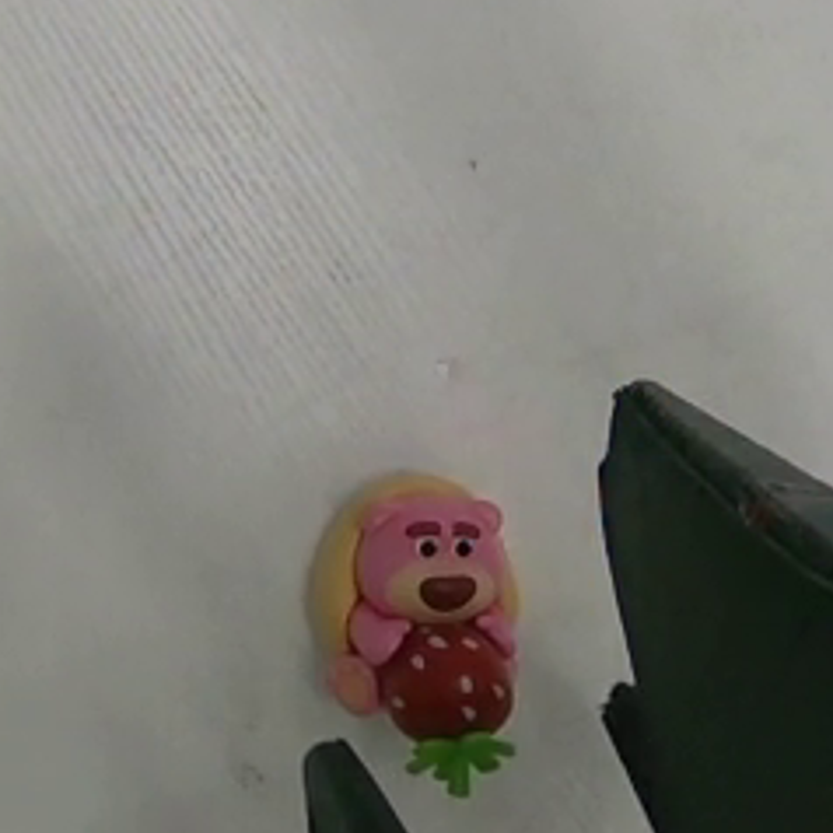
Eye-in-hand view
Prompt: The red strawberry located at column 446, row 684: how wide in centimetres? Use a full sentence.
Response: Width-wise, the red strawberry located at column 446, row 684 comes in at 2.9 cm.

